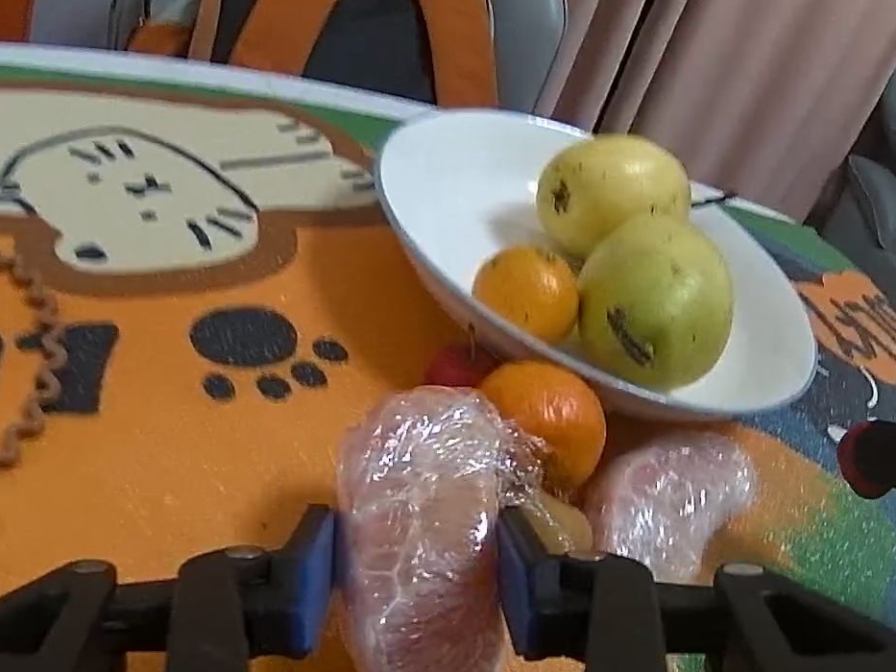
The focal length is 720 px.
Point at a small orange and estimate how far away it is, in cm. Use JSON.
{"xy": [529, 287], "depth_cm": 24.2}
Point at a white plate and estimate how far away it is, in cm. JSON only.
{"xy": [454, 174], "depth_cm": 31.7}
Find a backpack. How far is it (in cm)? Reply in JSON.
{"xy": [321, 1], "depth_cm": 59.7}
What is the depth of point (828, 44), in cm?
149.2
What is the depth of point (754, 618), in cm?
7.7
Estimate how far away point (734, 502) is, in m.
0.230
